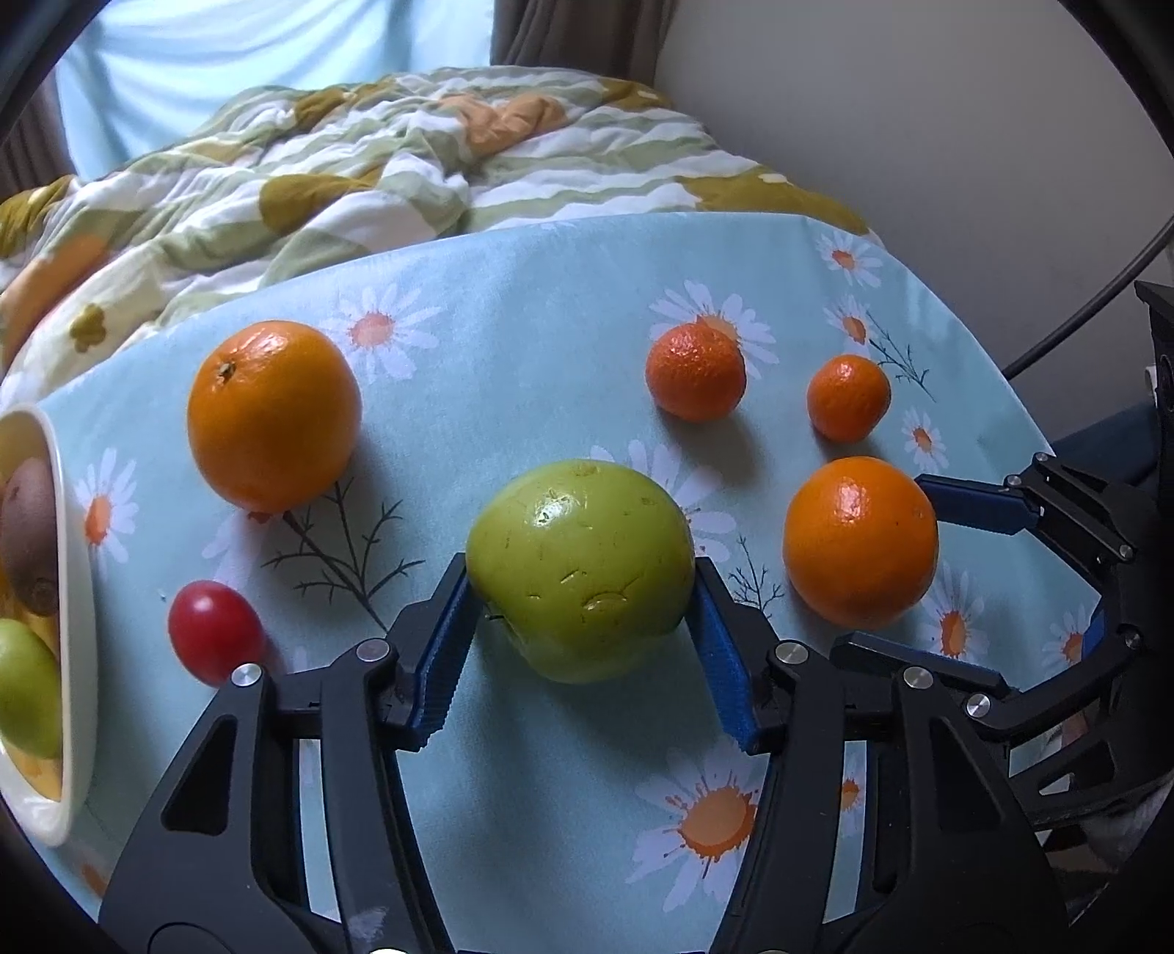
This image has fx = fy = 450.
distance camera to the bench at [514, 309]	7.1 inches
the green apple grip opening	1.8 inches
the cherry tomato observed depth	3.3 inches
